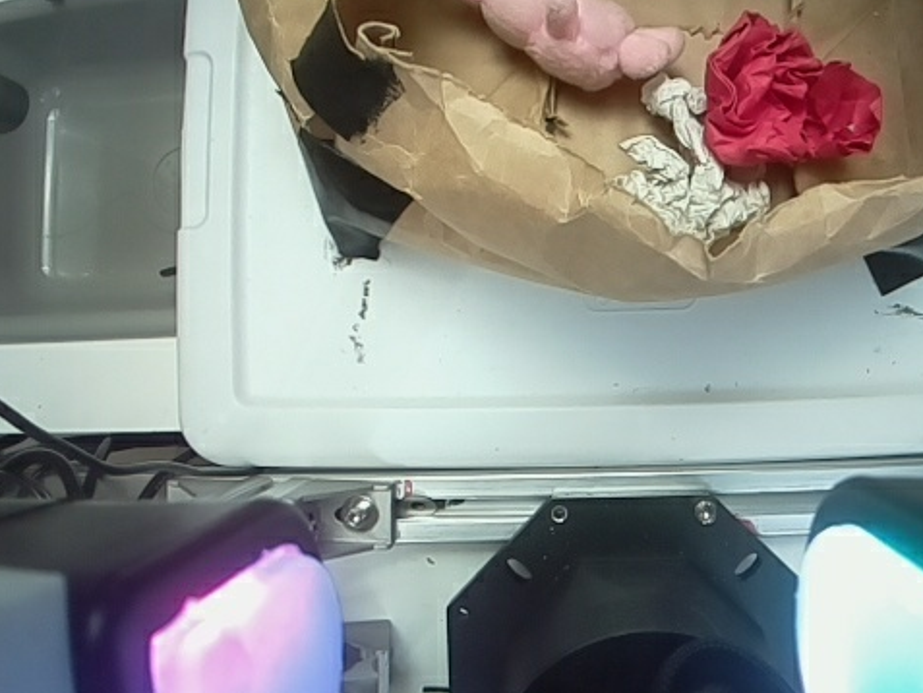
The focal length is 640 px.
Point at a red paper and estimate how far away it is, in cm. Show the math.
Location: (788, 93)
Edges: (705, 91), (881, 91)
Apparent size = 881 - 705 = 176 px
True size: about 6.3 cm
Depth = focal length * true size / apparent size = 640 * 6.3 / 176 = 22.9 cm
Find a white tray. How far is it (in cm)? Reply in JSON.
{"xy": [635, 361], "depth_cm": 26.8}
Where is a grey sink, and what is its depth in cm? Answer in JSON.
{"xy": [53, 188], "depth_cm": 29.8}
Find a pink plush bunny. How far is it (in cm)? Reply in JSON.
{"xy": [556, 14], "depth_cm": 23.9}
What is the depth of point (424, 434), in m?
0.267
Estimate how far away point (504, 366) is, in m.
0.269
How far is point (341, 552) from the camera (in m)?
0.264
